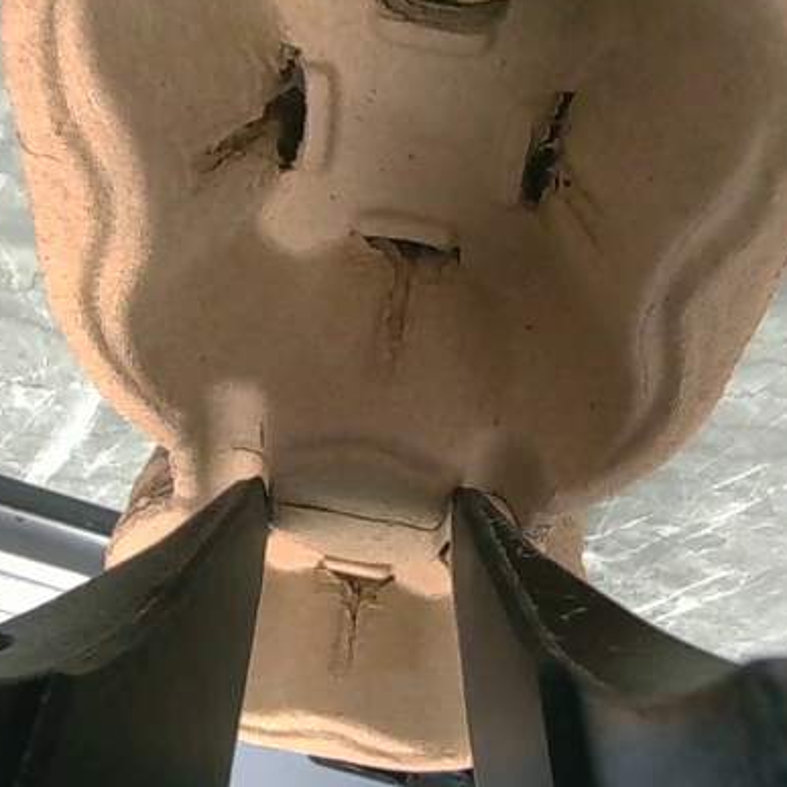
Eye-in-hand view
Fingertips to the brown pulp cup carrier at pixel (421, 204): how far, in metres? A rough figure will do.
0.06m.
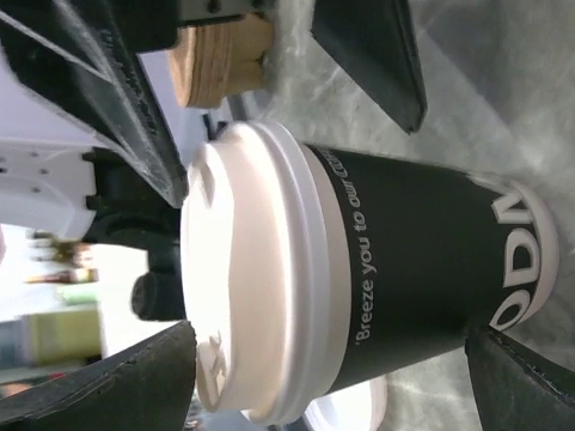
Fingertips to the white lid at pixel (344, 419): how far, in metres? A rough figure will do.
0.19m.
